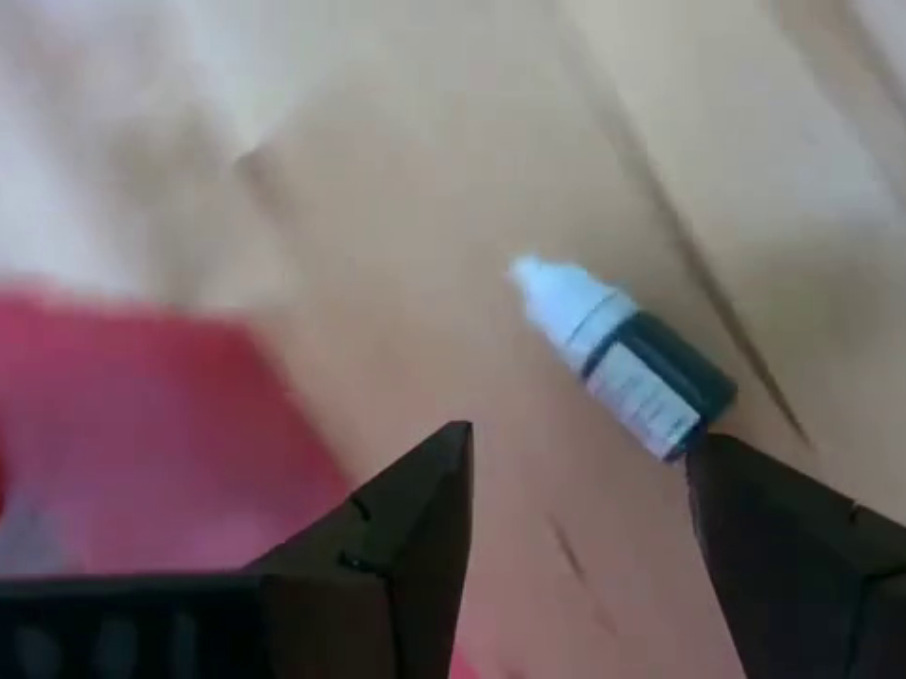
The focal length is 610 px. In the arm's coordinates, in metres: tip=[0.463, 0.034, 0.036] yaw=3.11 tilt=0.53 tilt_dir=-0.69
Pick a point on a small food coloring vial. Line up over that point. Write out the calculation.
Small food coloring vial: pixel (625, 359)
Where the gripper would land: (619, 435)
Offset right in the picture ≈ 0.006 m
Offset up in the picture ≈ 0.016 m
Picture right, in the arm's axes = (cos(yaw), sin(yaw)) = (cos(3.11), sin(3.11)) = (-1.000, 0.032)
Picture up, in the arm's axes = (-sin(yaw), cos(yaw)) = (-0.032, -1.000)
Move = offset right × picture right + offset up × picture up = 0.006 × (-1.000, 0.032) + 0.016 × (-0.032, -1.000) = (-0.007, -0.016) m
Target = tip + move = (0.463, 0.034) + (-0.007, -0.016) = (0.456, 0.018) m
Distance to move = √((-0.007)² + (-0.016)²) = 0.017 m
Lined up before moving (within 0.02 m)? 0.017 < 0.02, so yes
